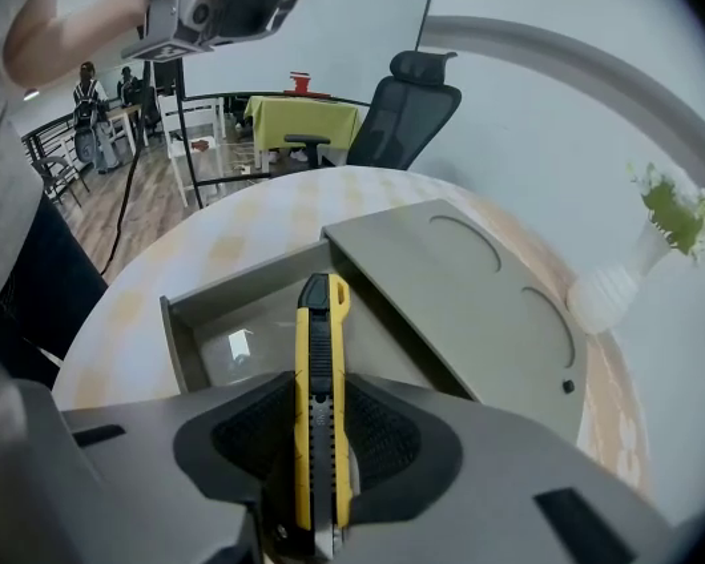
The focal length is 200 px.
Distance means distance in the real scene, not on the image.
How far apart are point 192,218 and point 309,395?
9.06 inches

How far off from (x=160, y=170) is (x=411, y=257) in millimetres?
3073

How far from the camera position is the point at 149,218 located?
1.113m

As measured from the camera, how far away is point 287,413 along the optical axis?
0.274 feet

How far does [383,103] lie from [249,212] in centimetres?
101.7

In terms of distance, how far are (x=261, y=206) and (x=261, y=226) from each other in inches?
1.67

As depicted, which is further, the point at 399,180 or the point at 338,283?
the point at 399,180

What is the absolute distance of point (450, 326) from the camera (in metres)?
0.117

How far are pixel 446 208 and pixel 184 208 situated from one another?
6.320 feet

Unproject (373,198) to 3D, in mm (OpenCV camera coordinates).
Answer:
(33, -127, 295)

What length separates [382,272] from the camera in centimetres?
13.1

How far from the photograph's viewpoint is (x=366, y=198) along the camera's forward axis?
0.949 feet

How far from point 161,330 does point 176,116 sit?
5.137 feet

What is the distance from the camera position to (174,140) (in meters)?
0.961

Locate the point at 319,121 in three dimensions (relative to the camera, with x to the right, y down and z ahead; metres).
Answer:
(-0.227, -1.292, 1.338)

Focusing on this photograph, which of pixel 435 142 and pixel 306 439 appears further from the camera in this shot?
pixel 435 142

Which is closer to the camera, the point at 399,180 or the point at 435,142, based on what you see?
the point at 399,180

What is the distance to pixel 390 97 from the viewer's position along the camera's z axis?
2.464 feet

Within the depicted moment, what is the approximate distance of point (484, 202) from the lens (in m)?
0.462

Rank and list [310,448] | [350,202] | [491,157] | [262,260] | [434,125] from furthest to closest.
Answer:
[491,157], [434,125], [350,202], [262,260], [310,448]

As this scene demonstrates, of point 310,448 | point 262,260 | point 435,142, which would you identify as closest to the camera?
point 310,448

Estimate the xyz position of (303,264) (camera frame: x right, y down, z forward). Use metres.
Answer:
(-0.037, -0.014, 0.148)

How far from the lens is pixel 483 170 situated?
3.025ft
